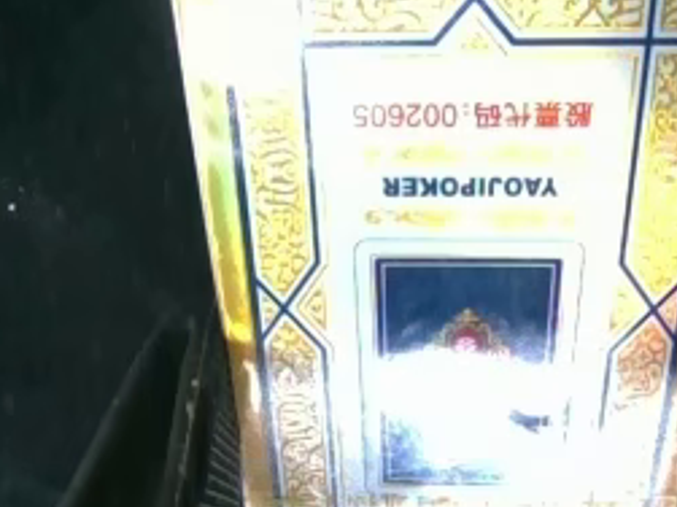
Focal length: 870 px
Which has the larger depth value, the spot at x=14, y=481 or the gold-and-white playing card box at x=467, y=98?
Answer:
Between the spot at x=14, y=481 and the gold-and-white playing card box at x=467, y=98, the more distant from the lens is the spot at x=14, y=481.
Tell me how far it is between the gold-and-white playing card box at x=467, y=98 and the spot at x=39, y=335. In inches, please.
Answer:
The actual distance between the gold-and-white playing card box at x=467, y=98 and the spot at x=39, y=335 is close to 2.8 in.
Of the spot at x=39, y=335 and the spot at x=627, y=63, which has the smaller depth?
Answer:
In the depth comparison of the spot at x=39, y=335 and the spot at x=627, y=63, the closer one is the spot at x=627, y=63.
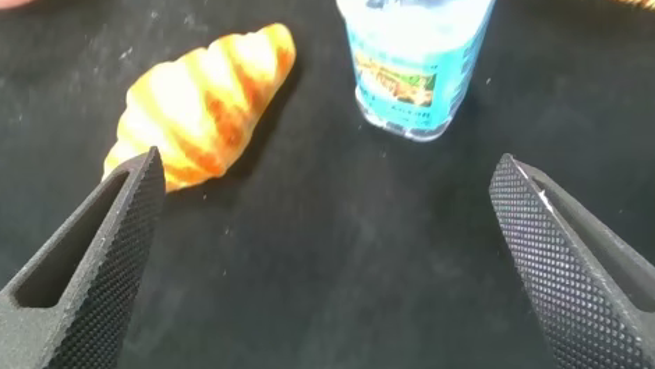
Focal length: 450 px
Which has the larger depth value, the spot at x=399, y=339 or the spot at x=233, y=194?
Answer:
Between the spot at x=399, y=339 and the spot at x=233, y=194, the more distant from the lens is the spot at x=233, y=194.
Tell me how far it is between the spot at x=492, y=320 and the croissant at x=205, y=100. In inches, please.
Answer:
The actual distance between the spot at x=492, y=320 and the croissant at x=205, y=100 is close to 7.8 in.
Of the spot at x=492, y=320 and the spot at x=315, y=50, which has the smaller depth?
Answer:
In the depth comparison of the spot at x=492, y=320 and the spot at x=315, y=50, the closer one is the spot at x=492, y=320.
